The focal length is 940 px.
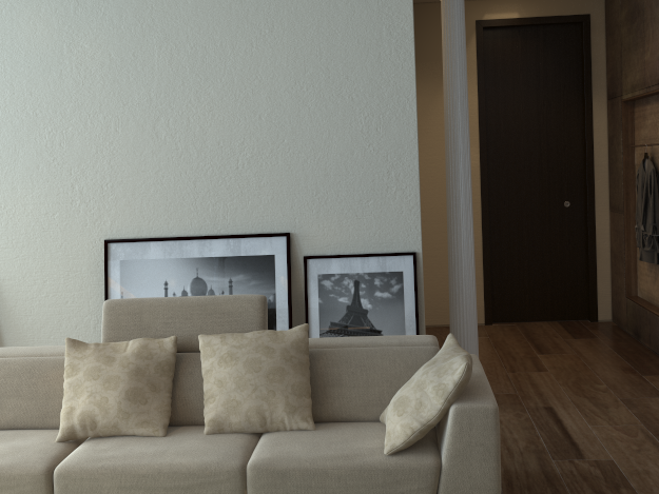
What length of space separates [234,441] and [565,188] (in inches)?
218

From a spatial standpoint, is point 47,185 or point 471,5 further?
point 471,5

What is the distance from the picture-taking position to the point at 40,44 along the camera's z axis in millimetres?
5857

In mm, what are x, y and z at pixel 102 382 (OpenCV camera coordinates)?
(-1005, 603, 4154)

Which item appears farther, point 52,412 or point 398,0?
point 398,0

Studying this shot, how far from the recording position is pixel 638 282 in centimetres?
803

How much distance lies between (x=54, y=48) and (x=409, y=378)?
10.6 ft

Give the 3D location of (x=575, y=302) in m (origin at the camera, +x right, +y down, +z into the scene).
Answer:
(2.30, 0.52, 8.74)

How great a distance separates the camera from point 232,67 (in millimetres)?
5778

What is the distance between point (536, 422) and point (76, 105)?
3.41m

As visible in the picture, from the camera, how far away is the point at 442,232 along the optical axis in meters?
8.69

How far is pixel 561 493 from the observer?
4.28m

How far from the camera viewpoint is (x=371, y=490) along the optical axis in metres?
3.67

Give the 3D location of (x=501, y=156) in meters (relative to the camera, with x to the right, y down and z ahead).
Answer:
(1.60, -0.84, 8.67)

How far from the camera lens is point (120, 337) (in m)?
4.42

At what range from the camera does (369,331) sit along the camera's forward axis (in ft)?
18.9

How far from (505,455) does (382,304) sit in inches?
51.2

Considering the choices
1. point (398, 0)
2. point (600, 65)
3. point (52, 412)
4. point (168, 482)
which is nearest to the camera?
point (168, 482)

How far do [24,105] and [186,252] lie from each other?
1383 mm

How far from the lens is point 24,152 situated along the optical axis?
233 inches

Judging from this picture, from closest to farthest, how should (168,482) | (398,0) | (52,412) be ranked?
(168,482)
(52,412)
(398,0)

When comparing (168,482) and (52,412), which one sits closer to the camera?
(168,482)

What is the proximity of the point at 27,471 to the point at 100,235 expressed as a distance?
2.37m
